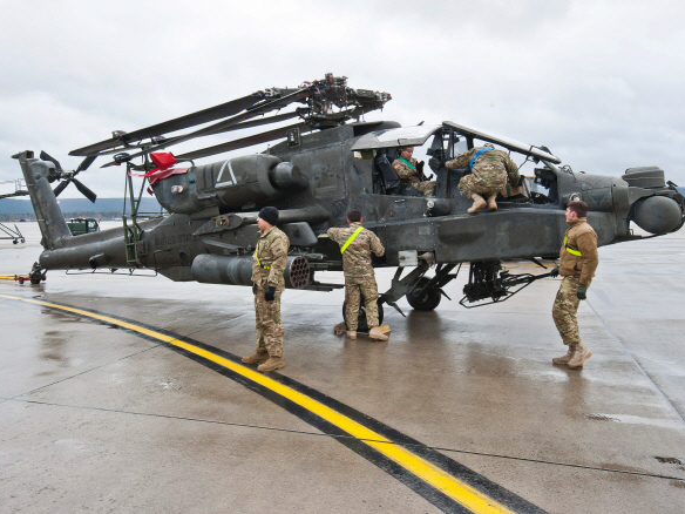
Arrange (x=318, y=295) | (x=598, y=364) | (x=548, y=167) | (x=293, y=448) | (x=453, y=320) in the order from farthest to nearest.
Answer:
(x=318, y=295), (x=453, y=320), (x=548, y=167), (x=598, y=364), (x=293, y=448)

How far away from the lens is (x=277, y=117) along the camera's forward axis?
26.2 feet

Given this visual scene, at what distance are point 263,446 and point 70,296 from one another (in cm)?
955

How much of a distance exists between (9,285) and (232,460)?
1251cm

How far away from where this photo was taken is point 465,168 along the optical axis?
252 inches

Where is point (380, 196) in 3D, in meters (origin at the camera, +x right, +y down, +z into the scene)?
(0.54, -0.85, 7.02)

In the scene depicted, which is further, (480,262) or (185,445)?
(480,262)

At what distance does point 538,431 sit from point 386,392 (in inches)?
54.5

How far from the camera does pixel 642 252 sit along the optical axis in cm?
1869

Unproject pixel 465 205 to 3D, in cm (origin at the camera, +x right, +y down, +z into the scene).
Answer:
(159, -66, 646)

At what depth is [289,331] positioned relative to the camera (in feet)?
24.0

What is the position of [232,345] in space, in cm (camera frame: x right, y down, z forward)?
(-143, 116, 652)

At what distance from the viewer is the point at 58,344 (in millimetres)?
6726

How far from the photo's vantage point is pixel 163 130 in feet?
25.5

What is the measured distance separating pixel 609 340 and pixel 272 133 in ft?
19.7

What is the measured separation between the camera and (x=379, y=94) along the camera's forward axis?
25.9 feet

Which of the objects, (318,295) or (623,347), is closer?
(623,347)

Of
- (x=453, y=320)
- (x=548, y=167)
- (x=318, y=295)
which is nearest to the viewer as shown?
(x=548, y=167)

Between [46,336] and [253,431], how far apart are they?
4973 millimetres

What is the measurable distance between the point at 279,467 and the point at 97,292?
33.4ft

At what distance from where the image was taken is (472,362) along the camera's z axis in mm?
5491

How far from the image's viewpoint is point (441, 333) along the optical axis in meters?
6.86
